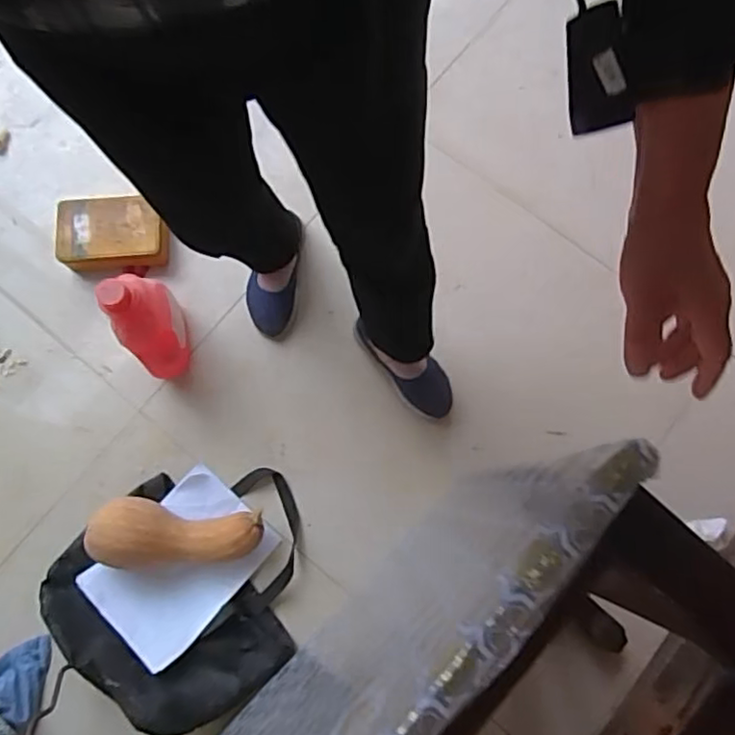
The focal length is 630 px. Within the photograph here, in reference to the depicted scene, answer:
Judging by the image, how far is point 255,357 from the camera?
3.947ft

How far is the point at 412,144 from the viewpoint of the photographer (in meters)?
0.68

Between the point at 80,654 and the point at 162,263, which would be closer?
the point at 80,654

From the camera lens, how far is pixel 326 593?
108.8cm

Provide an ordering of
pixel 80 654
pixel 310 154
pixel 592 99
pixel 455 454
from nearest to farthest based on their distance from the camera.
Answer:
1. pixel 592 99
2. pixel 310 154
3. pixel 80 654
4. pixel 455 454

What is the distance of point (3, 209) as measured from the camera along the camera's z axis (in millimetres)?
1335

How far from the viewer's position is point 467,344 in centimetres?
123.9

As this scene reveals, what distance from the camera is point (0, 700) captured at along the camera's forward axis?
1038 mm

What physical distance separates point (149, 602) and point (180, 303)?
21.39 inches

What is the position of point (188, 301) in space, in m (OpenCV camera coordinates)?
(-0.347, -0.127, 1.208)

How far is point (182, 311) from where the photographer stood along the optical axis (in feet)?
3.95

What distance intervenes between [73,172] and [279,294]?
492 mm

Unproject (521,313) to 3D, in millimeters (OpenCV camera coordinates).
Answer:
(308, -109, 1249)

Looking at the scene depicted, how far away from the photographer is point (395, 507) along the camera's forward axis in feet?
3.74

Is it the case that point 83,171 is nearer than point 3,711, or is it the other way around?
point 3,711

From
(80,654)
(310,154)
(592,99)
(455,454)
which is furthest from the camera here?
(455,454)

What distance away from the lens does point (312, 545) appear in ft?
3.68

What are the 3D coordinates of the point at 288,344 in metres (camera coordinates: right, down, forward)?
(-0.153, -0.044, 1.210)

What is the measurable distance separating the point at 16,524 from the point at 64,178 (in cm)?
67.7

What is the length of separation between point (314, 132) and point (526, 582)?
1.618 ft

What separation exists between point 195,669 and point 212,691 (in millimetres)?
45

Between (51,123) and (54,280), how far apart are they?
0.31 meters

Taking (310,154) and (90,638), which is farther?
(90,638)
